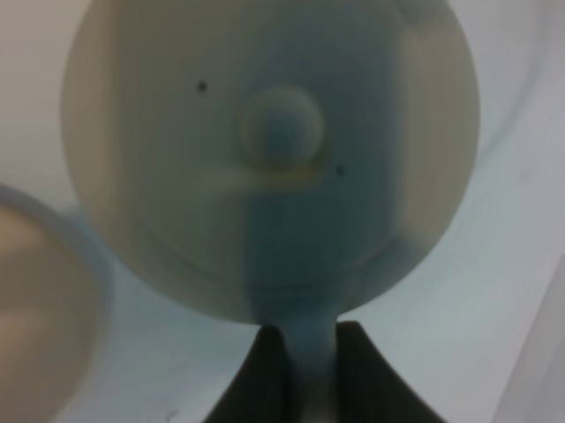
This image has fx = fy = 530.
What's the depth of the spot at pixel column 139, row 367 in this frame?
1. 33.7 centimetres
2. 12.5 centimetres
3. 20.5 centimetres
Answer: 3.
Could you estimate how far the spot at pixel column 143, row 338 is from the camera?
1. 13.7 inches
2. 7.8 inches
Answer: 2.
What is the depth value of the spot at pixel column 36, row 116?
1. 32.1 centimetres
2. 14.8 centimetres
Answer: 2.
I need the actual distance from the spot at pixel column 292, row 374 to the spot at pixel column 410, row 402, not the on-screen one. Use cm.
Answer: 2.8 centimetres.
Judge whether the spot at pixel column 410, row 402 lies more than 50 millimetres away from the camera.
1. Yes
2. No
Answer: 1.
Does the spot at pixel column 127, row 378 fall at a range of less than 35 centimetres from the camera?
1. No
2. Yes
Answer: 2.
